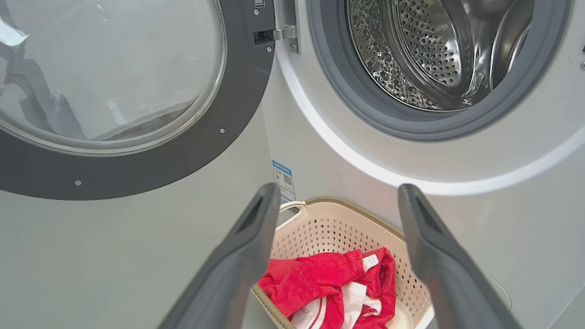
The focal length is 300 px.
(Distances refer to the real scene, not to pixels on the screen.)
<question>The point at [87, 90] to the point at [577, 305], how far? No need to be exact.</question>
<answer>84 centimetres</answer>
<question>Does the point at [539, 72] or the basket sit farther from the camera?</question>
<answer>The basket</answer>
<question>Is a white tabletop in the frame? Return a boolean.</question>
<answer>False</answer>
